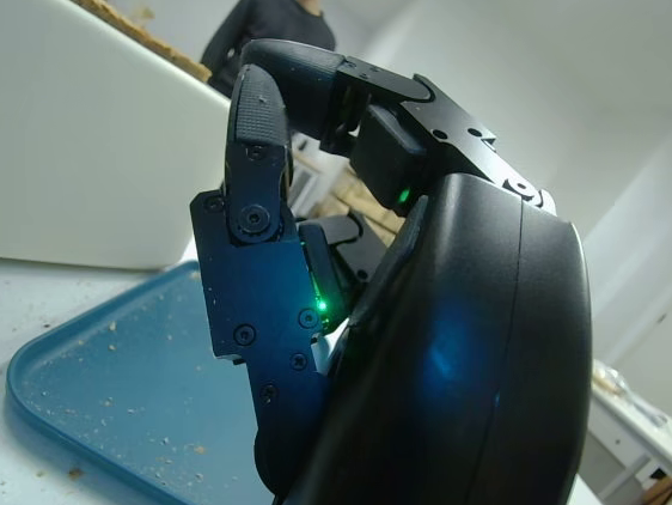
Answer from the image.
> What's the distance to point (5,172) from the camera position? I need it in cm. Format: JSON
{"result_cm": 20.3}
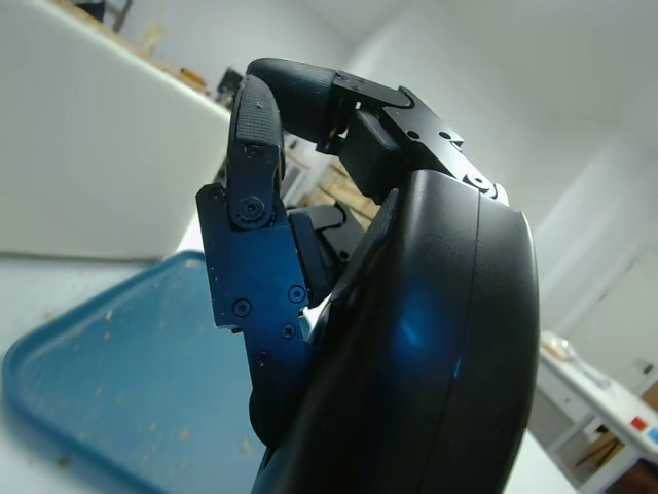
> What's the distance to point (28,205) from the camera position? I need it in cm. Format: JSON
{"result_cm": 20.7}
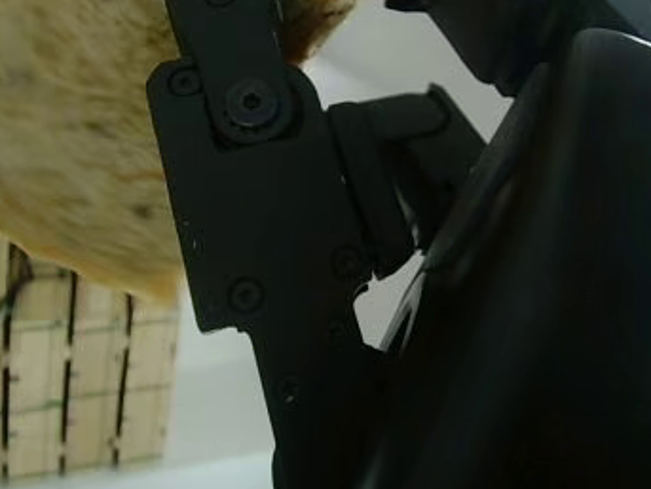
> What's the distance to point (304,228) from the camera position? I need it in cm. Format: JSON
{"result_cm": 7.7}
